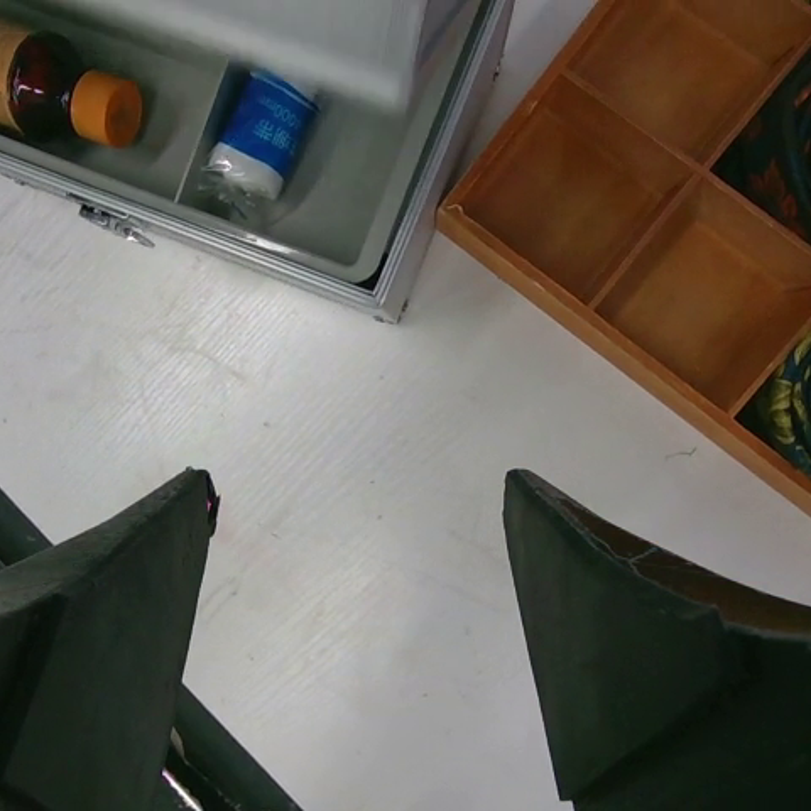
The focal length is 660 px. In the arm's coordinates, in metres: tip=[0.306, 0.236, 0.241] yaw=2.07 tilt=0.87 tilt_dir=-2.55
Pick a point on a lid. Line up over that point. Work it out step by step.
Lid: pixel (107, 102)
Spot straight below the gripper: (404, 427)
Gap right in the image ≈ -0.120 m
Gap up in the image ≈ 0.143 m
Image right, in the arm's axes = (cos(yaw), sin(yaw)) = (cos(2.07), sin(2.07)) = (-0.479, 0.878)
Image up, in the arm's axes = (-sin(yaw), cos(yaw)) = (-0.878, -0.479)
Move = gap right * image right + gap up * image up = -0.120 * (-0.479, 0.878) + 0.143 * (-0.878, -0.479) = (-0.068, -0.174) m
Target = tip + move = (0.306, 0.236) + (-0.068, -0.174) = (0.238, 0.062) m
Distance to move = sqrt((-0.068)^2 + (-0.174)^2) = 0.187 m
Lined up already (within 0.02 m)? 0.187 >= 0.02, so no
